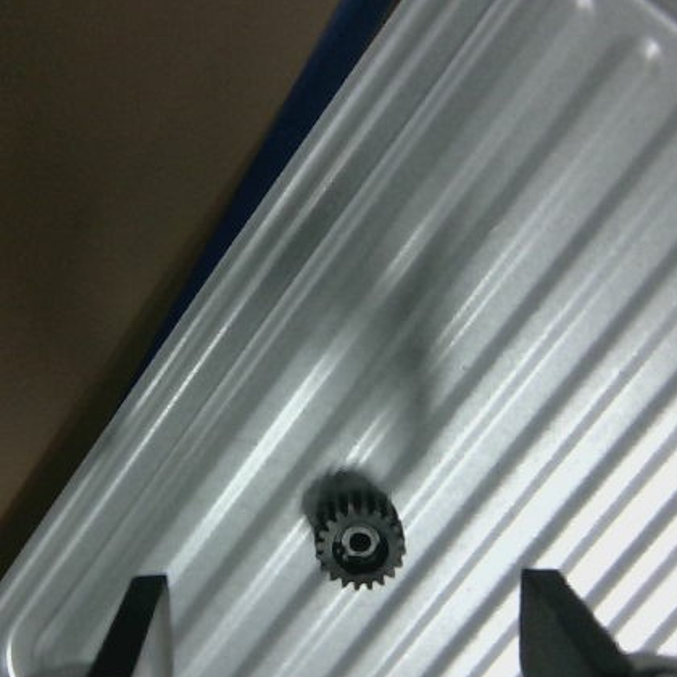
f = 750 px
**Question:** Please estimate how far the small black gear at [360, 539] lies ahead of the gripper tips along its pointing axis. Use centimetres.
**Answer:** 2.2 cm.

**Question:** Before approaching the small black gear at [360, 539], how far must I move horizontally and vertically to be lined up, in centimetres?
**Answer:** Right: 0.6 cm, up: 0.6 cm.

